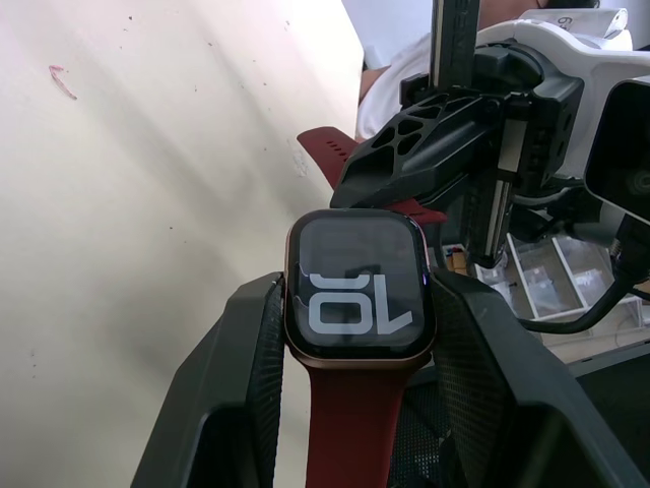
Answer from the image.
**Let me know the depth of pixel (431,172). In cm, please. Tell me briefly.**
Pixel (431,172) is at a depth of 11.2 centimeters.

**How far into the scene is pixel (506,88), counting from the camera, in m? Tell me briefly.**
Relative to the camera, pixel (506,88) sits at a depth of 0.138 meters.

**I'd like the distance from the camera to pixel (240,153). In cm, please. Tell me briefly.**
The depth of pixel (240,153) is 22.3 centimeters.

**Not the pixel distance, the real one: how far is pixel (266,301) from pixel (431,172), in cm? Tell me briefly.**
The actual distance between pixel (266,301) and pixel (431,172) is close to 6.1 centimeters.

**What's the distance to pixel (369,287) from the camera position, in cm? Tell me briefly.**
Pixel (369,287) lies at roughly 9.0 centimeters from the camera.

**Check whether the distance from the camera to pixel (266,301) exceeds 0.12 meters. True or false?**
False.

